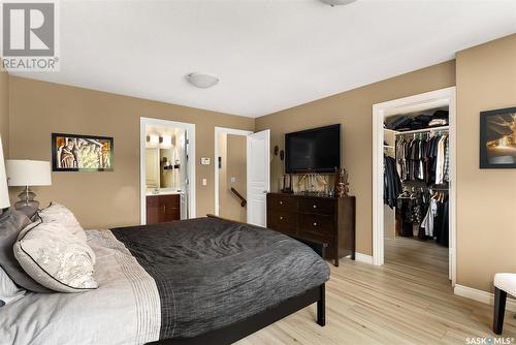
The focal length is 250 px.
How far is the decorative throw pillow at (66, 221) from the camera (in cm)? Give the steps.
Opposite edges: (38, 213), (86, 236)
Physical size ≈ 38.4 cm
Apparent size = √((86 − 38)² + (236 − 213)²) = 53 px
Distance = focal length × physical size / apparent size = 250 × 38.4 / 53 = 181.1 cm
